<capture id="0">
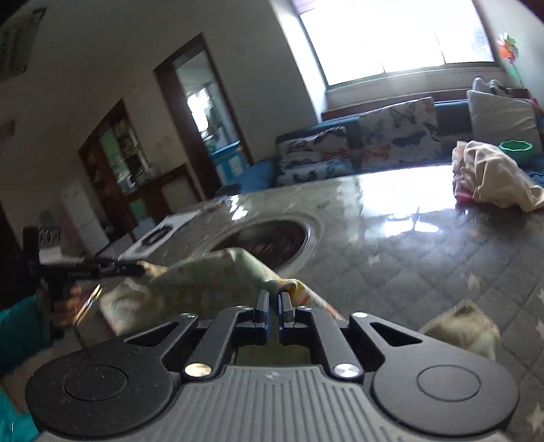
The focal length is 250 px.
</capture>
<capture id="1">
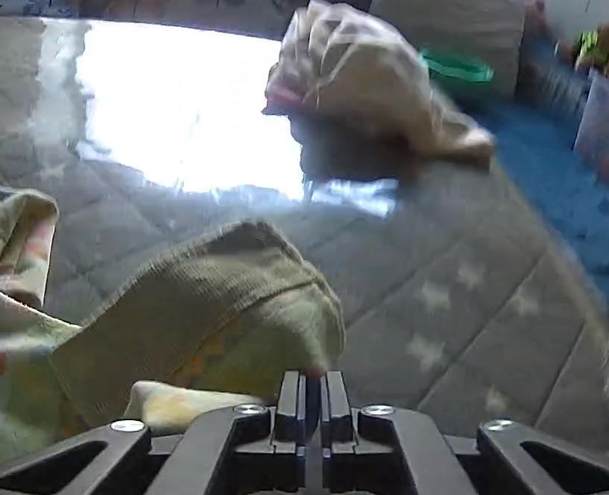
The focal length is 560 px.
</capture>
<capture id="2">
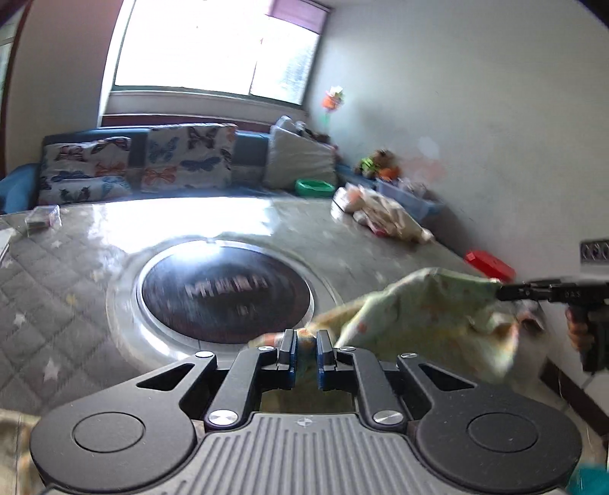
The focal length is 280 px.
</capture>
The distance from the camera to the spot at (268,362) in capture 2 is 4.0 inches.
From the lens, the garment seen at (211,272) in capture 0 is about 6.9 inches away.
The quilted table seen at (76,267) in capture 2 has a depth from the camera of 11.8 inches.
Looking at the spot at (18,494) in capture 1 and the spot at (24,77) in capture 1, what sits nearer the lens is the spot at (18,494) in capture 1.
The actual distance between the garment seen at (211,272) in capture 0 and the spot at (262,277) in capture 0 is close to 1.5 inches.
